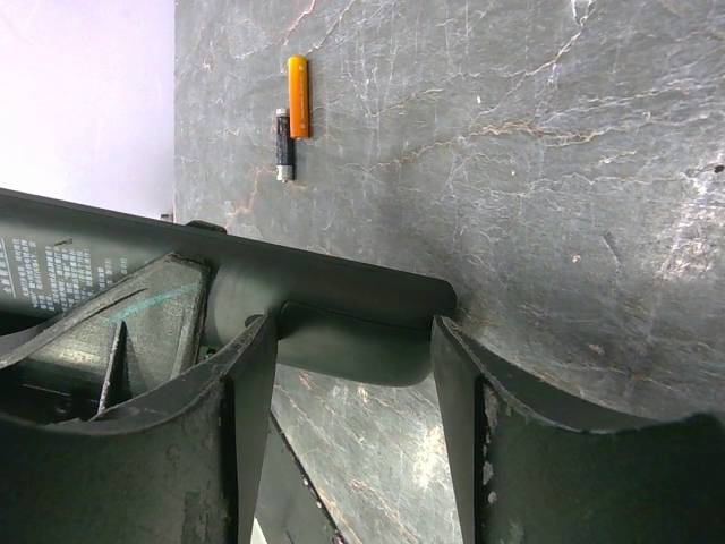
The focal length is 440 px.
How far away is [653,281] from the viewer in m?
0.110

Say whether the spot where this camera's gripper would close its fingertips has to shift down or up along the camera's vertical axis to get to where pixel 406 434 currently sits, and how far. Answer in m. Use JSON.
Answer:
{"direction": "down", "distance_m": 0.055}

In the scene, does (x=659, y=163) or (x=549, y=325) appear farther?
(x=549, y=325)

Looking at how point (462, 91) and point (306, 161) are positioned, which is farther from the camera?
point (306, 161)

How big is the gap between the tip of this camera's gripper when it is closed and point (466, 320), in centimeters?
4.4

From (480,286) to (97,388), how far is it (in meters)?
0.140

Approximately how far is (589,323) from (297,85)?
0.191m

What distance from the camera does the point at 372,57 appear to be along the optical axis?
0.641 ft

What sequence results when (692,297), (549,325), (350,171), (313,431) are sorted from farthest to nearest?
(313,431) → (350,171) → (549,325) → (692,297)

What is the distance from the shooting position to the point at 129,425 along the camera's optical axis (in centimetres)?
6.5

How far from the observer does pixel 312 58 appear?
9.43 inches

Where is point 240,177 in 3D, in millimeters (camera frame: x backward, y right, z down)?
(-350, -95, -75)

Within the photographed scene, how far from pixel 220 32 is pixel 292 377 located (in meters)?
0.282

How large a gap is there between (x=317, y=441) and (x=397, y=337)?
15.7cm

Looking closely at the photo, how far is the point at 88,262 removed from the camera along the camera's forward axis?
0.476 ft

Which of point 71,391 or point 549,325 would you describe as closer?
point 549,325

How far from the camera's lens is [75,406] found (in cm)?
15.6

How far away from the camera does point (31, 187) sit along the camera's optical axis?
0.534 meters

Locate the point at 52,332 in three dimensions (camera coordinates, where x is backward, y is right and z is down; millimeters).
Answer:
(-148, -104, 20)

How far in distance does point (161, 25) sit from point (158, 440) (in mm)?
596

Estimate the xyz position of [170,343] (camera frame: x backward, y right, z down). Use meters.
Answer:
(-0.149, -0.064, 0.024)

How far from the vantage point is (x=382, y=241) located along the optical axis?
20.2cm

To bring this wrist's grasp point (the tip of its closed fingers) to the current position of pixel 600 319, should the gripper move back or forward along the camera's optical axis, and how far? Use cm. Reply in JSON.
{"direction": "back", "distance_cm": 2.8}

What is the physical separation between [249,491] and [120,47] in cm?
57.0

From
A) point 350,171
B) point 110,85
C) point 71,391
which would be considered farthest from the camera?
point 110,85

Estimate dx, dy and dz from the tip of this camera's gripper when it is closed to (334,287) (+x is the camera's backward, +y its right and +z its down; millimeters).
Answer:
(-2, -7, -13)

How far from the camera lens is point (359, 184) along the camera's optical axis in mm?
213
